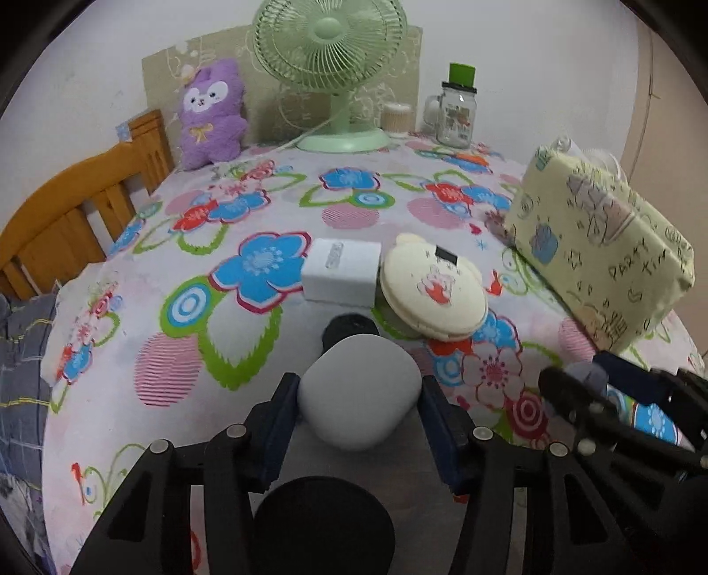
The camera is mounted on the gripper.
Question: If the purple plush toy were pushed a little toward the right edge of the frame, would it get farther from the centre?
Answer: no

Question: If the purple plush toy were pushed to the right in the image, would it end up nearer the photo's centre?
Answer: yes

